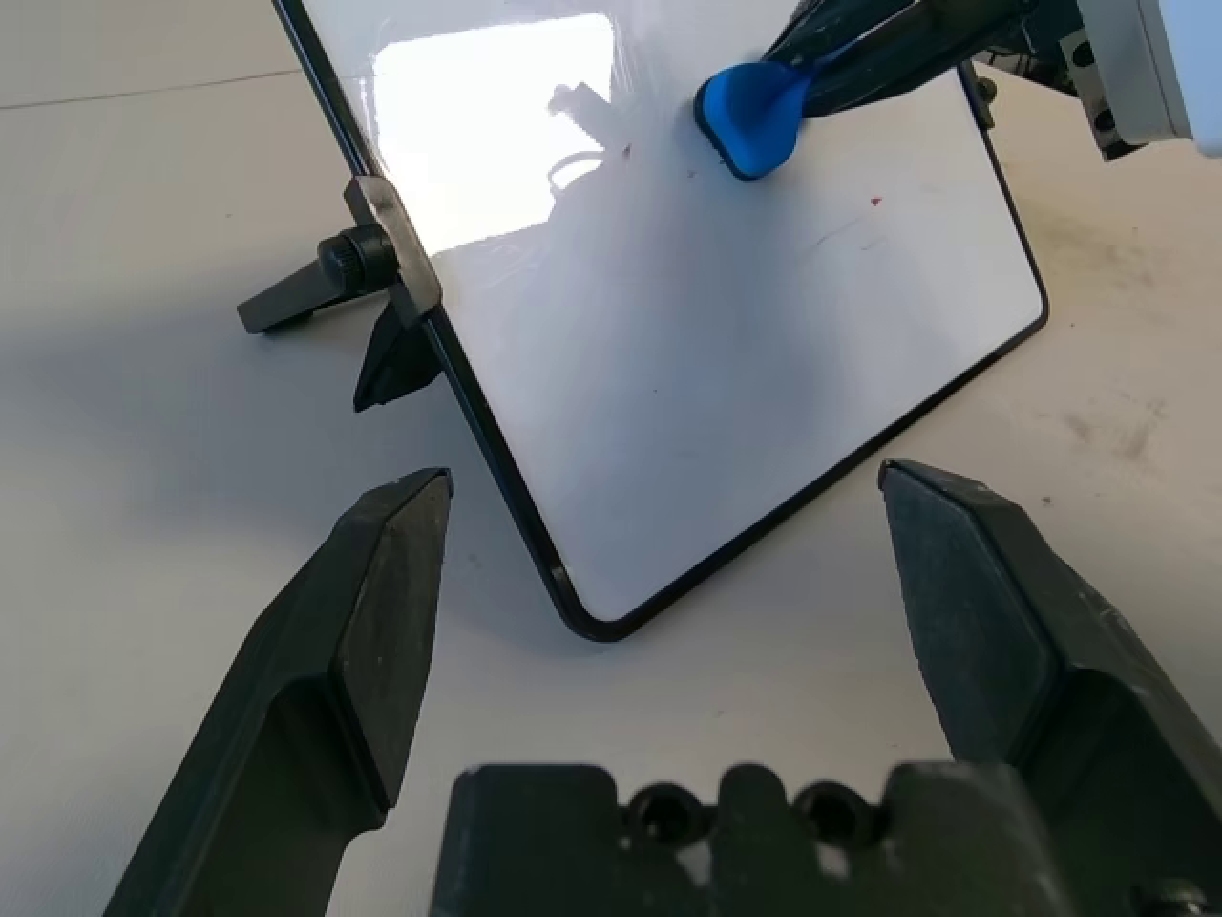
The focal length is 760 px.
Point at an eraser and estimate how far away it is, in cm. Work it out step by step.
Position in the image: (753, 117)
Edge pixels: (731, 173), (761, 61)
Apparent size = √((761 − 731)² + (173 − 61)²) = 116 px
True size ≈ 2.2 cm
Depth = focal length × true size / apparent size = 760 × 2.2 / 116 = 14.4 cm
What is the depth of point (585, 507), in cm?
12.1
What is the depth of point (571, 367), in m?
0.123
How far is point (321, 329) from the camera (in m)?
0.177
